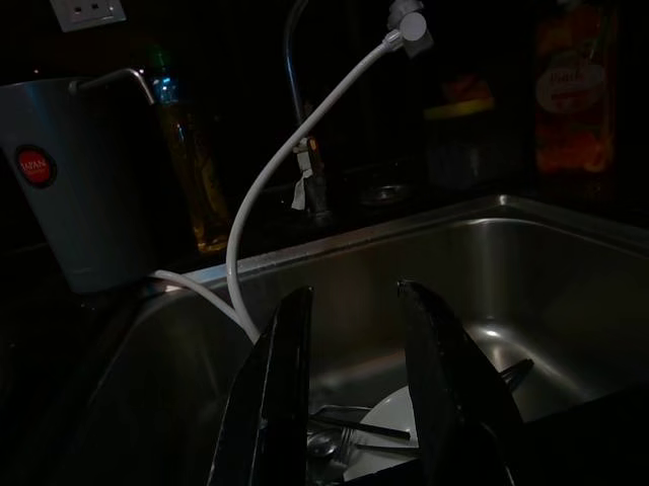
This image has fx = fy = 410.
Input: how far away is pixel <272, 243> from the camera in this shot
Answer in cm. Return JSON.
Output: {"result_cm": 50.6}
Input: How far does pixel <297, 277> sit from pixel <272, 243> in cm? Return JSON.
Output: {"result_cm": 5.9}
Input: Compute the depth of pixel <438, 409> in camera coordinates. Answer in cm. Return JSON.
Output: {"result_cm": 7.2}
Input: i need the depth for pixel <89, 211>
Answer in cm. Return JSON.
Output: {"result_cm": 43.6}
Input: How far away does pixel <294, 70> sit from the point where this was shot in cm? Return JSON.
Output: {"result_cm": 49.8}
Input: What depth would a depth sensor at the camera report for pixel <564, 368> in cm? Return JSON.
Output: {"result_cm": 43.1}
Input: How much distance separates the camera from pixel <297, 277> in cm? Return JSON.
Output: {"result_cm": 47.6}
Input: What is the true 3D distance from pixel <438, 409> to pixel <537, 238> in cm? Return JSON.
Output: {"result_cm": 43.5}
